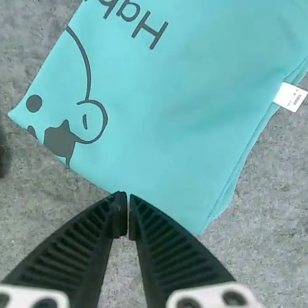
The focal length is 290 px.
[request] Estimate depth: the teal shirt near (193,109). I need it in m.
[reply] The camera is 0.178 m from the teal shirt near (193,109).
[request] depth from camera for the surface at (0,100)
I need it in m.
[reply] I'd say 0.221 m.
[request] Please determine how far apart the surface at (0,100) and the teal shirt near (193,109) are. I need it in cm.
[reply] The distance is about 15.1 cm.
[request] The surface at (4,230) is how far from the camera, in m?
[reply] Approximately 0.252 m.
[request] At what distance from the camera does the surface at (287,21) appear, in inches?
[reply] I'd estimate 6.7 in.
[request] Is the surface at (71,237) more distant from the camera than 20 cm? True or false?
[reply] false
